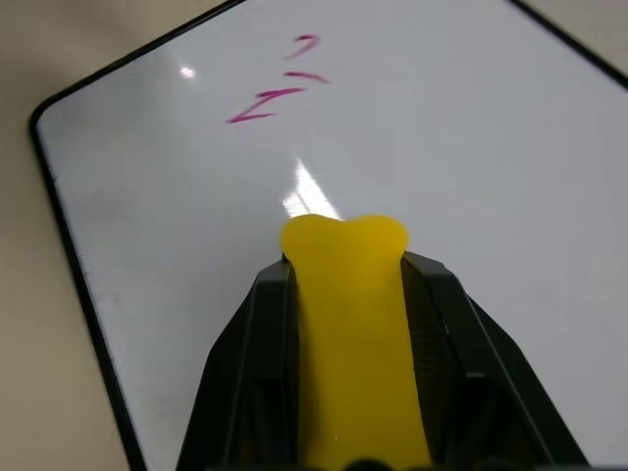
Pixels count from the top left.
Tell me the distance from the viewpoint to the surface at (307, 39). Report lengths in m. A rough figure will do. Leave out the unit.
0.16

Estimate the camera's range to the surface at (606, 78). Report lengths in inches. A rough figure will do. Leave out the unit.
6

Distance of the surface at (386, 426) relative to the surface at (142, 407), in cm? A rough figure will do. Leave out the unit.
8

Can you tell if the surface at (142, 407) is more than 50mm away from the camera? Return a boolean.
True

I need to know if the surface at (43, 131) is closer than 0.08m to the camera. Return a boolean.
False

